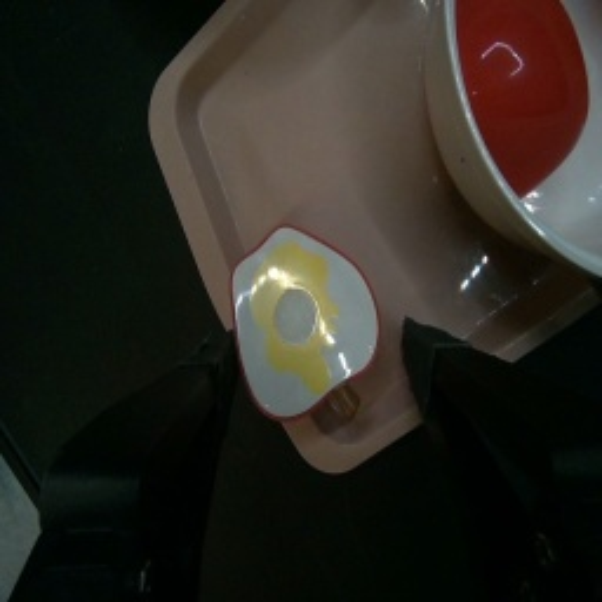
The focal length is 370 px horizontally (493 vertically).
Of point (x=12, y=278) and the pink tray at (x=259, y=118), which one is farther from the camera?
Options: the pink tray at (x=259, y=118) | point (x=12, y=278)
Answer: point (x=12, y=278)
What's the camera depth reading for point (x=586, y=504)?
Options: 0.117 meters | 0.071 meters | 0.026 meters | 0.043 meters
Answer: 0.071 meters
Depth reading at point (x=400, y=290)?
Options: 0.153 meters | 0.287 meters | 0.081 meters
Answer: 0.153 meters
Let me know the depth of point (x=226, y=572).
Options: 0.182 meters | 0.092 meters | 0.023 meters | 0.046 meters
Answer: 0.182 meters
